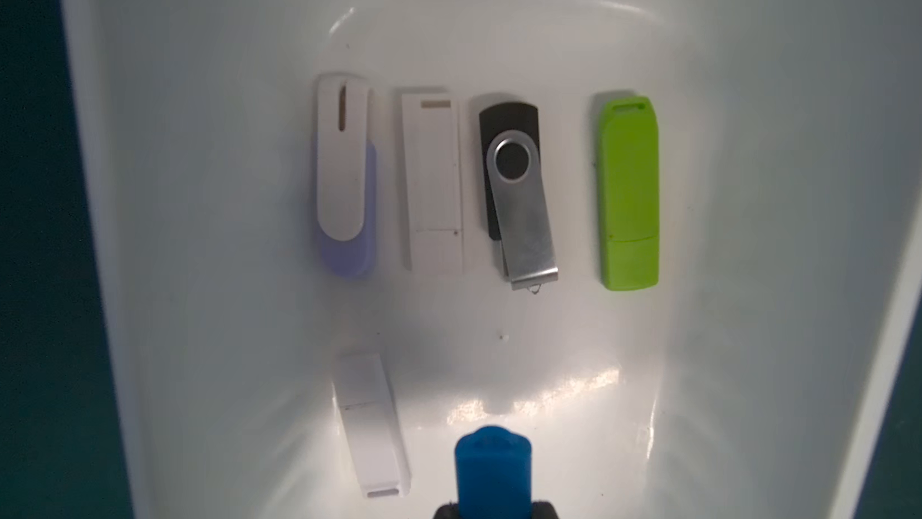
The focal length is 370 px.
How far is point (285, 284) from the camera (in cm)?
12.6
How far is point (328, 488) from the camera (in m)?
0.15
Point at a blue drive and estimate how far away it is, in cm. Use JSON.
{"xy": [492, 454], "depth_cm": 7.9}
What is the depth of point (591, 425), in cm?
15.1
